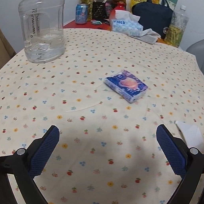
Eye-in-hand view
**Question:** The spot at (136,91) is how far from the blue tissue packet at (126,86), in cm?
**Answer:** 2.1 centimeters.

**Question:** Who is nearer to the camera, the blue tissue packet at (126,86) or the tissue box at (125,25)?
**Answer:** The blue tissue packet.

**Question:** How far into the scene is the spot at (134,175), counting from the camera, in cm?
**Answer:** 14.1 centimeters.

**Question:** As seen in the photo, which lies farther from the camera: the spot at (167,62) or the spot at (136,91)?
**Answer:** The spot at (167,62).

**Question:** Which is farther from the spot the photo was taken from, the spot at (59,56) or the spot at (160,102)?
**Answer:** The spot at (59,56).

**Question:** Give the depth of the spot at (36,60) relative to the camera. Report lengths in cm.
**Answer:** 27.5 centimeters.

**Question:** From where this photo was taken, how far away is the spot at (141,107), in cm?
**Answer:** 21.9 centimeters.

